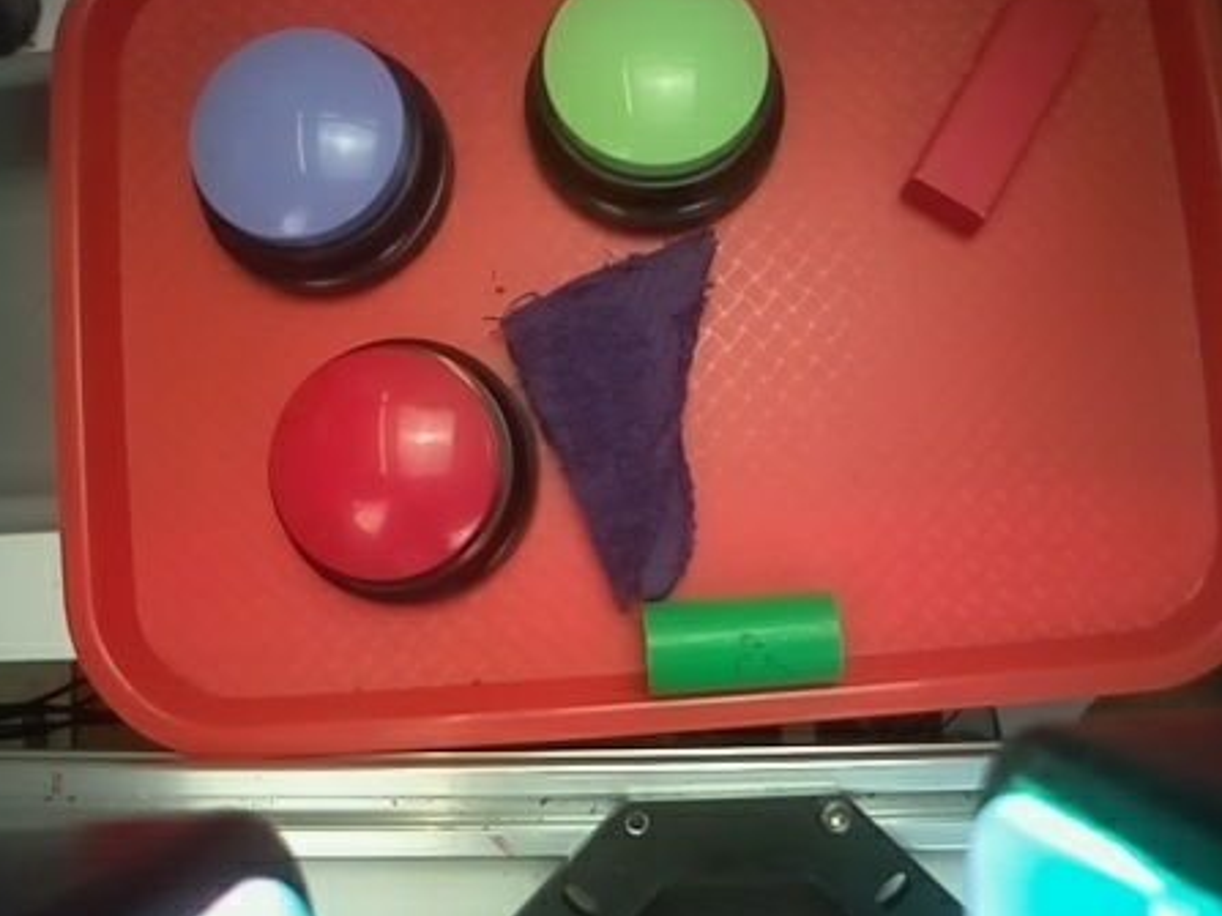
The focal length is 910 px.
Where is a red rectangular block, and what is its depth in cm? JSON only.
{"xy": [1004, 105], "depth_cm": 30.0}
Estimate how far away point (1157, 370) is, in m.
0.312
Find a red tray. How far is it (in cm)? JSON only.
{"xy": [1004, 537], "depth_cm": 30.6}
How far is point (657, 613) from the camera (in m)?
0.287
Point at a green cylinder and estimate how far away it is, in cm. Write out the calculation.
Pixel: (742, 646)
Endpoints: (646, 650), (843, 640)
Span in the image = sqrt((843 - 646)**2 + (650 - 640)**2) = 197 px
Actual span ~ 6.2 cm
Depth = focal length * actual span / span in the image = 910 * 6.2 / 197 = 28.6 cm
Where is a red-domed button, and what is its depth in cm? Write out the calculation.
Pixel: (395, 466)
Endpoints: (354, 350), (437, 596)
Span in the image = sqrt((437 - 354)**2 + (596 - 350)**2) = 260 px
Actual span ~ 8.1 cm
Depth = focal length * actual span / span in the image = 910 * 8.1 / 260 = 28.4 cm
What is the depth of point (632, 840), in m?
0.268
